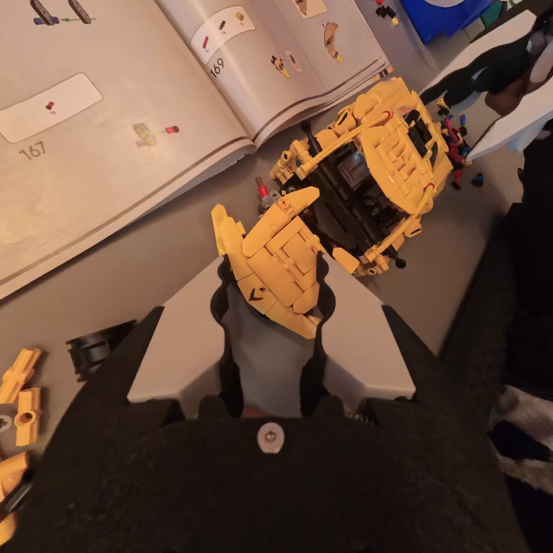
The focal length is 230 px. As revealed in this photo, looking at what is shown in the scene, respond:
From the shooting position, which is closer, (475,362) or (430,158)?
(430,158)

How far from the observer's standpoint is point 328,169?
0.165 meters

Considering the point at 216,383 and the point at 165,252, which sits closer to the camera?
the point at 216,383

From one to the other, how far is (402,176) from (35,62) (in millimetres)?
230

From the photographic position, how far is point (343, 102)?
0.252 metres

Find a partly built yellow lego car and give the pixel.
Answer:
[374,185]

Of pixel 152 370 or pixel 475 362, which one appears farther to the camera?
pixel 475 362

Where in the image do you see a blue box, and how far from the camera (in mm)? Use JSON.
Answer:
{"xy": [443, 18], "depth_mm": 317}

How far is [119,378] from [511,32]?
1.187 ft

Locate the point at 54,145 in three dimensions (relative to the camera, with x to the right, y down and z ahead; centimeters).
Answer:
(-12.3, -7.2, 12.8)

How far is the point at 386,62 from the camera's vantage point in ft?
0.972

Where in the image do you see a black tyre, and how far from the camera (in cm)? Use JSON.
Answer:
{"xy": [89, 353], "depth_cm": 10.8}

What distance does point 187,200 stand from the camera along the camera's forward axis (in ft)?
0.537

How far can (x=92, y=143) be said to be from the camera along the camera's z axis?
0.439 feet

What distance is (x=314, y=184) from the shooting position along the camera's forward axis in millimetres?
167

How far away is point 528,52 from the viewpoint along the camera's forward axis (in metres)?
0.206

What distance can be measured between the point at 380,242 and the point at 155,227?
0.529ft

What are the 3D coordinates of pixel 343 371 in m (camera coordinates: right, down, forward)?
(0.019, 0.028, 0.067)

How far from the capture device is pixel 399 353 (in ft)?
0.239

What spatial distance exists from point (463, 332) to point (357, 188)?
0.212m

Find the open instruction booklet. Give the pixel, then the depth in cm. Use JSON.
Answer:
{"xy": [119, 89], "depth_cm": 13.8}
